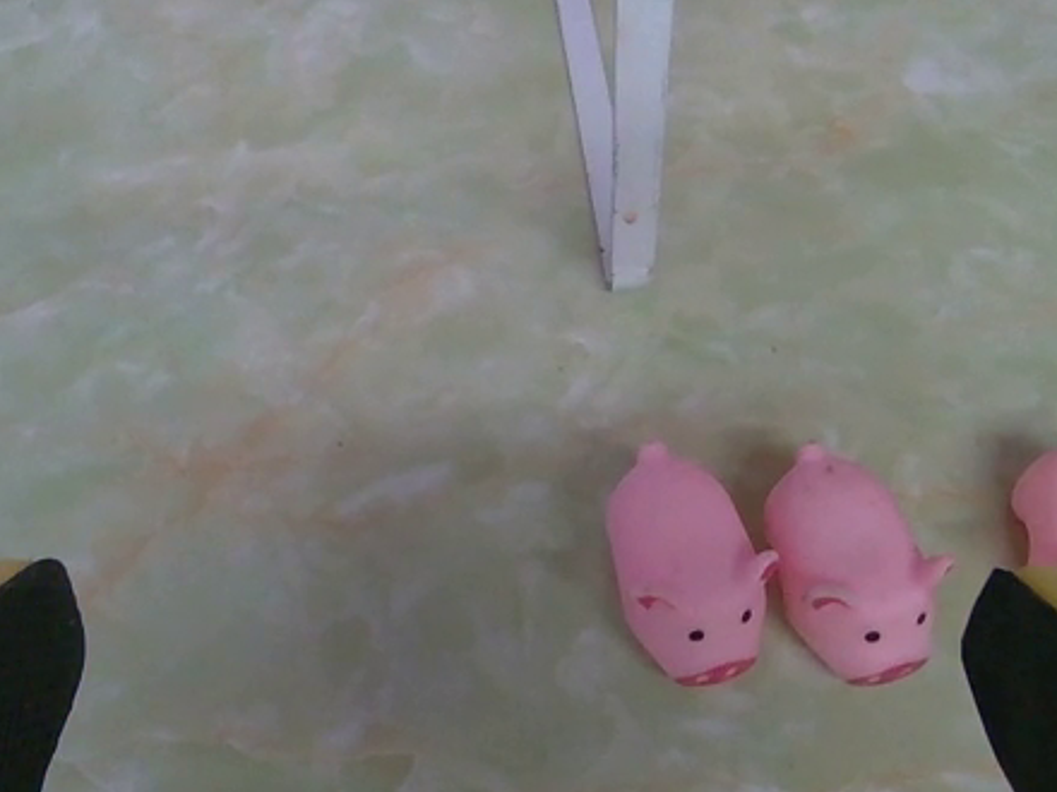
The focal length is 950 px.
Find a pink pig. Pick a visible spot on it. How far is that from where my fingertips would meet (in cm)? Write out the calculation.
Where the fingertips would meet: pixel (524, 553), depth ≈ 9.5 cm
Pink pig: pixel (858, 584), depth ≈ 19.2 cm
Ahead = object depth - fingertip depth = 19.2 - 9.5 = 9.7 cm
Right of the fingertips ≈ 7.0 cm
Down from the fingertips ≈ 3.7 cm
Total distance = √(ahead² + right² + down²) = √(9.7² + 7.0² + 3.7²) = 12.5 cm
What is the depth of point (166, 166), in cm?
30.4
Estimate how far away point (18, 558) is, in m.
0.230
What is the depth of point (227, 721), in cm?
20.6
